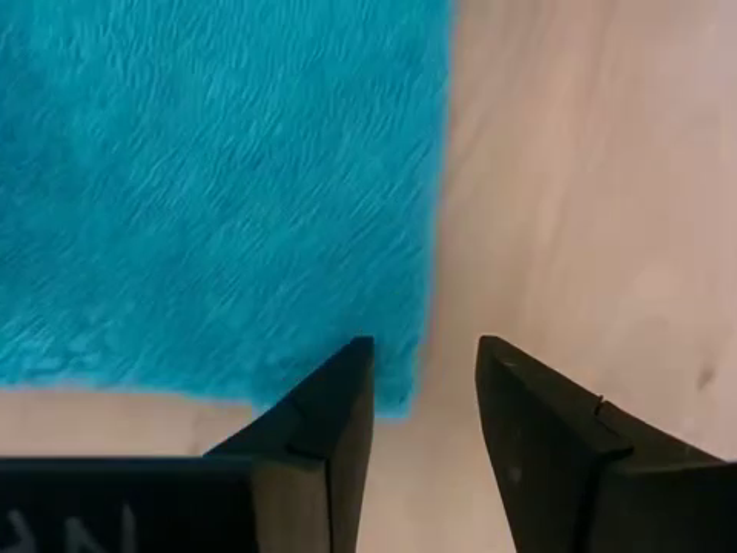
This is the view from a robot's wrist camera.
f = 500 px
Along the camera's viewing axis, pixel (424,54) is 12.6 cm out.
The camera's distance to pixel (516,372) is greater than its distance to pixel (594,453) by 2.7 cm.
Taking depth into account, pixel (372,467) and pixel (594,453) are 7.8 cm apart.
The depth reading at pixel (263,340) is 12.8 cm.
